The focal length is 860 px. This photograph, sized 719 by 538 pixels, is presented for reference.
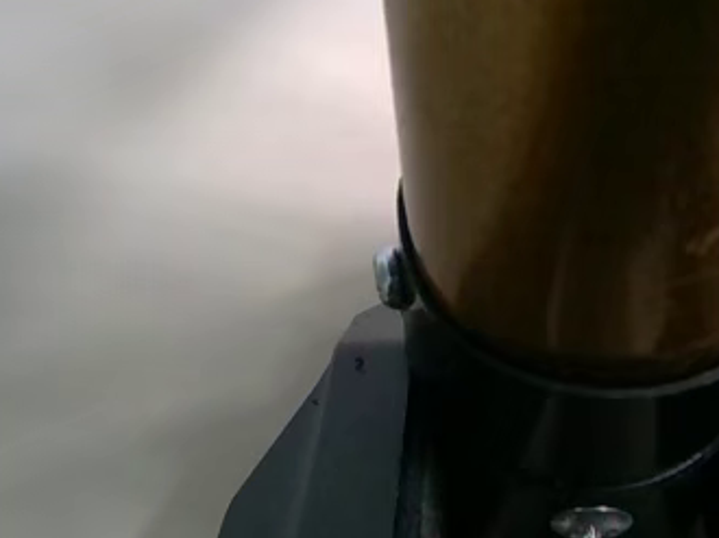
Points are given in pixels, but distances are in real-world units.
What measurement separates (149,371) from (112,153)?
1.50 inches

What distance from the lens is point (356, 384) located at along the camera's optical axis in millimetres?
71

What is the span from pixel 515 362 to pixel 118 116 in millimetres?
89

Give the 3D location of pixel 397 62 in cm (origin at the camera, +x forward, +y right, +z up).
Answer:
(5.6, 0.3, 1.3)

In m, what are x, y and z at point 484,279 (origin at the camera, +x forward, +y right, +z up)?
(0.059, 0.009, -0.001)

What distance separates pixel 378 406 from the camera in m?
0.068

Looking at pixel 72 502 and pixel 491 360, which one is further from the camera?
pixel 72 502

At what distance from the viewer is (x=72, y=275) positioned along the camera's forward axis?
4.51 inches

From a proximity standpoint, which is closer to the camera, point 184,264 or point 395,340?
point 395,340

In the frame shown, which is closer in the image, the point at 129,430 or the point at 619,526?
the point at 619,526

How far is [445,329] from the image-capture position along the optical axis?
64mm

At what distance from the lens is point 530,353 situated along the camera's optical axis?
0.200ft

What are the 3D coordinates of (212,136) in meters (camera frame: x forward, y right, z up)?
(0.128, -0.021, 0.019)

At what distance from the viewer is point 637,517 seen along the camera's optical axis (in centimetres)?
7.2

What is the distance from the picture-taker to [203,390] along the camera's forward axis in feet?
0.337

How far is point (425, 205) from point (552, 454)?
22 millimetres

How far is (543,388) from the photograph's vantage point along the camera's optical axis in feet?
0.200

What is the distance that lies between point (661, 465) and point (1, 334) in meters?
0.080

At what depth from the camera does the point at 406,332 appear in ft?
0.237
